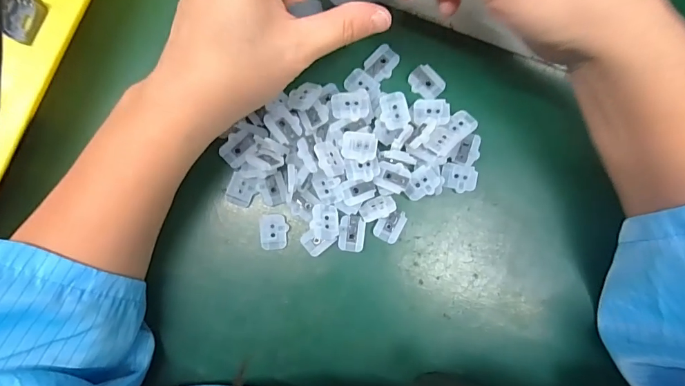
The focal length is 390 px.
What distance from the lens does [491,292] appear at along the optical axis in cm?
24.4

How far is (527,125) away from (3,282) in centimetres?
29.7

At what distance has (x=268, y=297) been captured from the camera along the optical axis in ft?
0.801

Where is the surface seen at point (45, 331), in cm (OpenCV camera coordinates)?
(-13.6, 6.3, 18.1)

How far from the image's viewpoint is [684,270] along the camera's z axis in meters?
0.191

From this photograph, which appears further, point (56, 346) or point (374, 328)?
point (374, 328)

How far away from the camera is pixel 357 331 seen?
0.805ft

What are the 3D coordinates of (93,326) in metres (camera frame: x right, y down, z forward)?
(-0.121, 0.064, 0.191)

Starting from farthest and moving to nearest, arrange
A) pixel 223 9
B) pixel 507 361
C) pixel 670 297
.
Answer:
pixel 507 361 > pixel 670 297 > pixel 223 9

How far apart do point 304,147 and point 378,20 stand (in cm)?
7.8

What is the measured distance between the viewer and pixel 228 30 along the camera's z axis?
0.570 ft

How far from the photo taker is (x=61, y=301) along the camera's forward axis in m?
0.180

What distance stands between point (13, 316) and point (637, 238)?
30.3cm

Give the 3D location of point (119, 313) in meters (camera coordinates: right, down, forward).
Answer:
(-0.114, 0.061, 0.202)

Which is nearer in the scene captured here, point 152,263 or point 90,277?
point 90,277

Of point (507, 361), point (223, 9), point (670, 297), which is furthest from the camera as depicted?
point (507, 361)

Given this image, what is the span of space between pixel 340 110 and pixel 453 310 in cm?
14.0

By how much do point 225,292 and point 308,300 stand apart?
0.167ft

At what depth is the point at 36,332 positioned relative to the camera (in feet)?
0.588

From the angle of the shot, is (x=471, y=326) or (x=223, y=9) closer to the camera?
(x=223, y=9)

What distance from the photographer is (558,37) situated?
16.1 centimetres

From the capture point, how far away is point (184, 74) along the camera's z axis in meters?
0.181

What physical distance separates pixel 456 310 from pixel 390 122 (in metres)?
0.123
